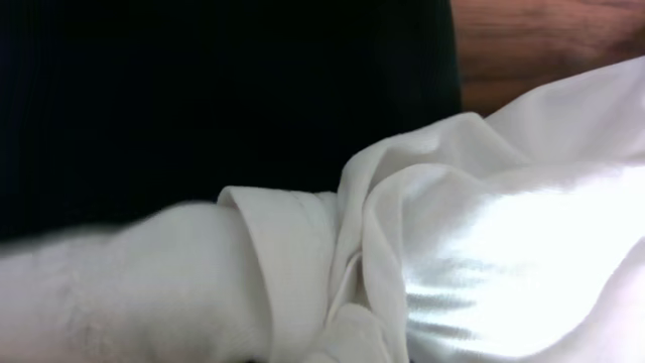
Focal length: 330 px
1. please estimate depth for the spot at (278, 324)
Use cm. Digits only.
7.0
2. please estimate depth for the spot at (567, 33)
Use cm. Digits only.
9.9
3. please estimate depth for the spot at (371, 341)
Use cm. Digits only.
6.2
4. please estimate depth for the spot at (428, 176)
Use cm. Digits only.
8.4
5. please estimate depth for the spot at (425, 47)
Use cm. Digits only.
9.0
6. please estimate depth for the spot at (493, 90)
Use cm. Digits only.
9.9
